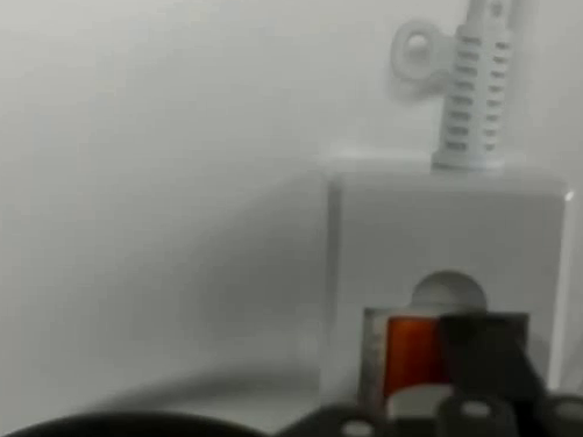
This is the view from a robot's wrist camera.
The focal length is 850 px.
<question>Tell me if the switch at column 412, row 356 is farther away than the surface at column 107, row 291.</question>
<answer>No</answer>
<question>How far is the surface at column 393, row 330 from where the picture was taken?</question>
<answer>6.9 in</answer>
<question>The switch at column 412, row 356 is how far from the surface at column 381, row 117?</question>
<answer>2.3 in</answer>
<question>What is the distance between the camera and the surface at column 315, row 216?</question>
<answer>7.9 in</answer>
<question>In three-dimensional space, how far apart are the surface at column 120, row 352 and the surface at column 393, row 330?</question>
<answer>2.8 in</answer>
<question>From where this photo was taken, how far away is the surface at column 441, row 184?</question>
<answer>6.9 in</answer>
